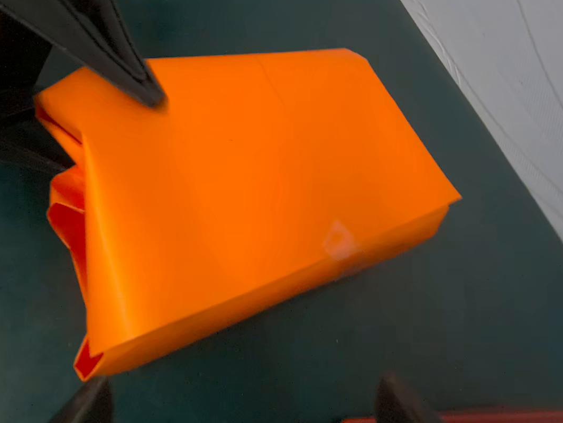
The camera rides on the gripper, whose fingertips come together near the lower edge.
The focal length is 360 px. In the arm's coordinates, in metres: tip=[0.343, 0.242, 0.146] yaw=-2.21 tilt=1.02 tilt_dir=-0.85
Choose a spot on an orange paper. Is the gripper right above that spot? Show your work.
Orange paper: at (228, 197)
Spot straight below the gripper: (156, 408)
Error right in the image ~ 0.013 m
Error up in the image ~ 0.085 m
Image right, in the arm's axes = (cos(yaw), sin(yaw)) = (cos(-2.21), sin(-2.21)) = (-0.597, -0.803)
Image up, in the arm's axes = (-sin(yaw), cos(yaw)) = (0.803, -0.597)
Move = error right * image right + error up * image up = 0.013 * (-0.597, -0.803) + 0.085 * (0.803, -0.597) = (0.060, -0.061) m
New position = tip + move = (0.343, 0.242) + (0.060, -0.061) = (0.403, 0.181) m
Length of the move = sqrt(0.060**2 + (-0.061)**2) = 0.086 m
Lined up (within 0.02 m)? 0.086 >= 0.02, so no
